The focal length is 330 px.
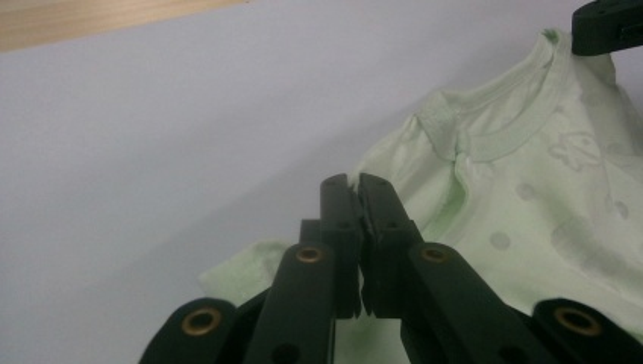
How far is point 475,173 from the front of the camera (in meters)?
0.164

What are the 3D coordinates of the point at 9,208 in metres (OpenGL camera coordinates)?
(-0.128, -0.011, -0.134)

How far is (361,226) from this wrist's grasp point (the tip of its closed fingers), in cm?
2.6

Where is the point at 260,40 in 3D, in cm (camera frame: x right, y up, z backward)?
(-4.2, 9.6, -22.2)

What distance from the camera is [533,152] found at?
0.177m

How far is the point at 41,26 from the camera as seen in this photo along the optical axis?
0.212m

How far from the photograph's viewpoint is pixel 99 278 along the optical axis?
0.125 meters

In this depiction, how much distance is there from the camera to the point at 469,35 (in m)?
0.270

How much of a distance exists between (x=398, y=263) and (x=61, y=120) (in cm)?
17.7

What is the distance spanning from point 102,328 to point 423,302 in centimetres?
11.5

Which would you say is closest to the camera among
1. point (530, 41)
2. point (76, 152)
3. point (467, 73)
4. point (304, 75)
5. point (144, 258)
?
point (144, 258)

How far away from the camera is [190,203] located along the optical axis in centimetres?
14.8

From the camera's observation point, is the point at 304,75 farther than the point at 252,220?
Yes

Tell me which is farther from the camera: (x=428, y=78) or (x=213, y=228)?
(x=428, y=78)

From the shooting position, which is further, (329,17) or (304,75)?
(329,17)

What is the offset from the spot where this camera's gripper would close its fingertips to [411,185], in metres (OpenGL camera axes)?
(0.030, 0.006, -0.033)

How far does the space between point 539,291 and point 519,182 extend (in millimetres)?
61

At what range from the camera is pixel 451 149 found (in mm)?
169

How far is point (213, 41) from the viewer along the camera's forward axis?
214 millimetres

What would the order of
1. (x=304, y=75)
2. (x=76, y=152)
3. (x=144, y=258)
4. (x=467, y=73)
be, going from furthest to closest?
(x=467, y=73) > (x=304, y=75) > (x=76, y=152) > (x=144, y=258)

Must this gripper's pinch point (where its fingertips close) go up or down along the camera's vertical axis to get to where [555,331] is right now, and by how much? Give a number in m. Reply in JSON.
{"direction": "down", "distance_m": 0.017}

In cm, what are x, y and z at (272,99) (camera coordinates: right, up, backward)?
(-2.9, 4.9, -19.3)

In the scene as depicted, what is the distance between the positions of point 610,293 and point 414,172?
91 mm

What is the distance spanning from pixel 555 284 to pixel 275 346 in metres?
0.125

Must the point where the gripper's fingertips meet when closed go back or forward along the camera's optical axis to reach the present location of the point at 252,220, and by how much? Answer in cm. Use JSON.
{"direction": "forward", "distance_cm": 3.4}

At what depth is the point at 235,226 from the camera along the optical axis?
145 mm

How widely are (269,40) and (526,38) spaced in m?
0.222
